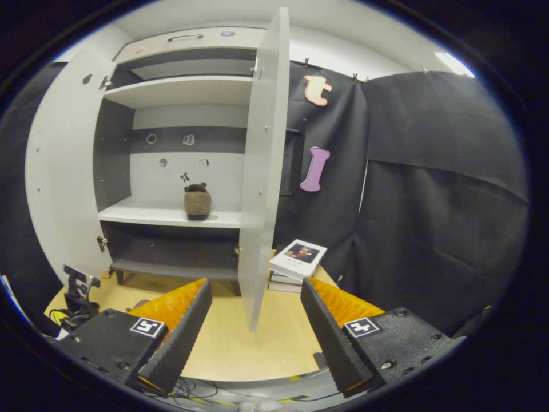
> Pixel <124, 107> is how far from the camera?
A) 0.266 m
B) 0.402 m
B
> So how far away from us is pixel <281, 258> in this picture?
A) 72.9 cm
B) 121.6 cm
A
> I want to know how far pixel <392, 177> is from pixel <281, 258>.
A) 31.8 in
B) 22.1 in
A
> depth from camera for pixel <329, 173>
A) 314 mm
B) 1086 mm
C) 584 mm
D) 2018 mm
B
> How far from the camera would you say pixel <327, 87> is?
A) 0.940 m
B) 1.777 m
A
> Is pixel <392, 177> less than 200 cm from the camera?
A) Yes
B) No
A
